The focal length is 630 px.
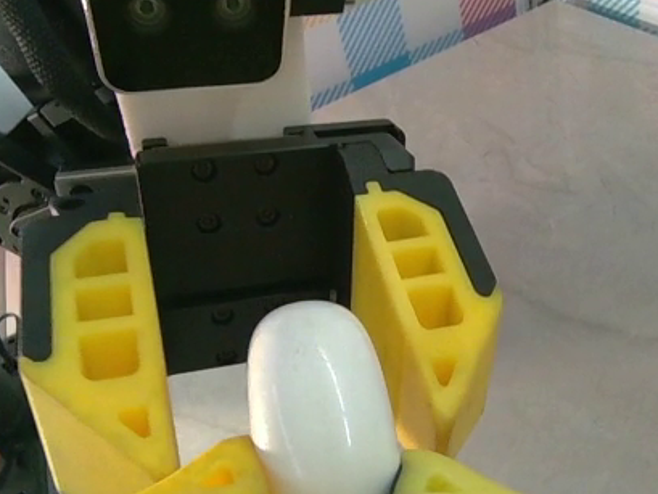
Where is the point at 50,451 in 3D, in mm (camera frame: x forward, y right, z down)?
(120, -53, 39)

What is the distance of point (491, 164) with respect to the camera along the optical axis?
61.5 cm

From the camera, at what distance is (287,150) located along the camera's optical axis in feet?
0.542

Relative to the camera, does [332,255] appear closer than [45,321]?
No

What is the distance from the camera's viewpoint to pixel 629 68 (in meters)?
0.673

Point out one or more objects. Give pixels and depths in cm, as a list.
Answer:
- glossy white pebble-shaped charging case (320,424): 8.1 cm

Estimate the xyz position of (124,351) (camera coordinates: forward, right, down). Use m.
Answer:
(0.122, -0.040, 0.020)

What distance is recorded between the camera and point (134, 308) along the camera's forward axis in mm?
123

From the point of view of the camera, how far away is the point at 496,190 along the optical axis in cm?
58.4

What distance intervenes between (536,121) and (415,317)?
0.569 m

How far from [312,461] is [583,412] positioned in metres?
0.375

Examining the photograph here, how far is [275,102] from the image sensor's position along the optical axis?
6.91 inches

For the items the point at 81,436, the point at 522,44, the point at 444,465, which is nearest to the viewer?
the point at 444,465

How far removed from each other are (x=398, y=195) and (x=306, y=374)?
0.076 meters

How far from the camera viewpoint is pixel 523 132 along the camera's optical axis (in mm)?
638

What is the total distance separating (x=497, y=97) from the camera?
697 millimetres

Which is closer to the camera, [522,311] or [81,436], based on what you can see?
[81,436]

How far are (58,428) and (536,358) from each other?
1.266 ft
